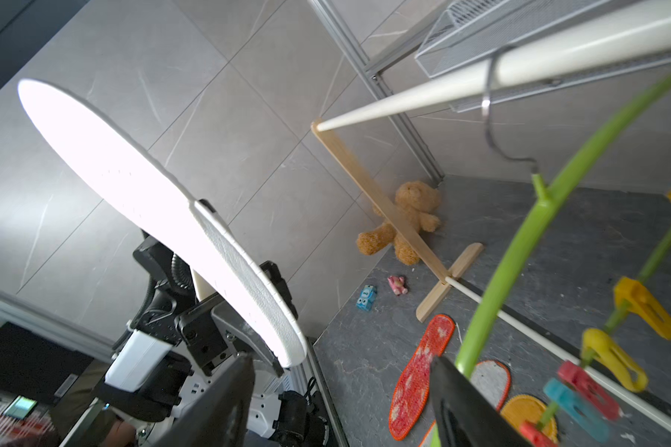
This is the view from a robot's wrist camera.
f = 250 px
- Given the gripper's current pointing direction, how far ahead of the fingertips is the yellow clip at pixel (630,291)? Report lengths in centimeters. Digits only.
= 8.0
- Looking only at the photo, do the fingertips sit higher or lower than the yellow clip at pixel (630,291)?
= lower
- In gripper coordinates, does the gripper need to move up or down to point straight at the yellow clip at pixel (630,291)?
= down
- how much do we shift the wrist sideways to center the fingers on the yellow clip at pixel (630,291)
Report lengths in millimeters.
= right 203
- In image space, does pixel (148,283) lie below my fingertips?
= no
